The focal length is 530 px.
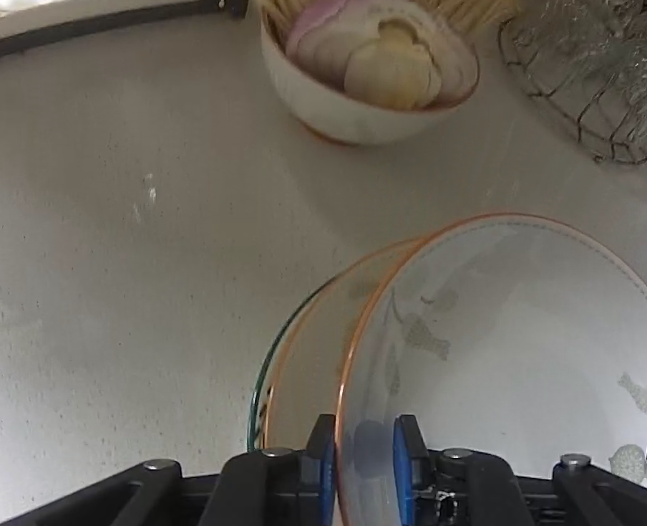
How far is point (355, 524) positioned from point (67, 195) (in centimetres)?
20.1

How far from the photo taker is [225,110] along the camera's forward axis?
0.29 meters

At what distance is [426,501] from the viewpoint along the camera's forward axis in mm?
100

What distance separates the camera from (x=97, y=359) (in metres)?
0.21

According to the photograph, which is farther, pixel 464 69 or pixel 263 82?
pixel 263 82

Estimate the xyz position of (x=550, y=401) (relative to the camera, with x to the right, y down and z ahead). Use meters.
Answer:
(0.092, 0.056, 0.201)

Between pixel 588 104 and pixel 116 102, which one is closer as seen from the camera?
pixel 116 102

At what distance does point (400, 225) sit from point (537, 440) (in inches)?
5.45

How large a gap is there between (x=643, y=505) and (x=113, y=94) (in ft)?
0.99

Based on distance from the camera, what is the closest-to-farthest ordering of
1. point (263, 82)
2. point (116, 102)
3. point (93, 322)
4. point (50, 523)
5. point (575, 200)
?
point (50, 523)
point (93, 322)
point (116, 102)
point (263, 82)
point (575, 200)

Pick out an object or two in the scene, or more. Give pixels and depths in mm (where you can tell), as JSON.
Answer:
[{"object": "clear glass plate", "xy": [255, 398]}, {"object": "white bowl", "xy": [527, 355], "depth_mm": 203}, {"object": "tray", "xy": [54, 12], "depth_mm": 271}]

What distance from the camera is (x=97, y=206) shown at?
0.24 meters

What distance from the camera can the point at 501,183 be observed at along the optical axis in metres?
0.33

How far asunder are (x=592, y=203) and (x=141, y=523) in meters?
0.36

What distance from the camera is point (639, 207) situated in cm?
36.6

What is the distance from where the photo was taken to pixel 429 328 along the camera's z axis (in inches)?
7.27

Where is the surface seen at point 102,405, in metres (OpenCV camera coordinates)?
(-0.093, 0.057, 0.206)

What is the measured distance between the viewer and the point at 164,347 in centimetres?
22.5
